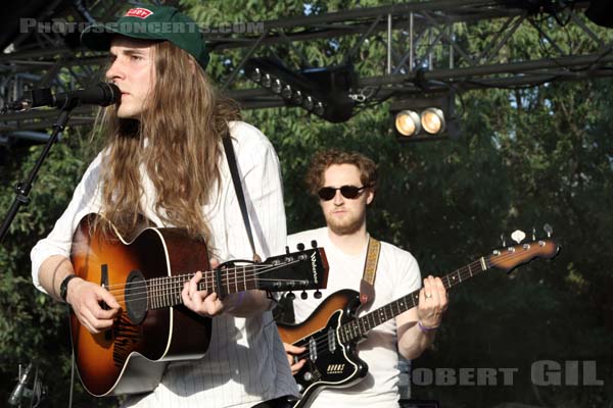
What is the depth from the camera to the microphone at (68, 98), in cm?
314.6
